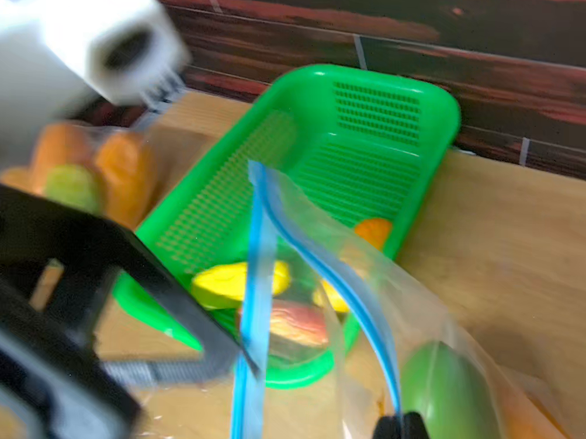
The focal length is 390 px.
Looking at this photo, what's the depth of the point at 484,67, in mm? 406 mm
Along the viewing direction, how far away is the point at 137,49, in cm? 14.9 cm
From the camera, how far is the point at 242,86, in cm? 71.0 cm
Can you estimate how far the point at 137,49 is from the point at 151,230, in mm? 335 mm
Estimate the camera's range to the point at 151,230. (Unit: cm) 46.5 cm
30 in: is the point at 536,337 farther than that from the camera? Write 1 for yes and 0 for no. 0
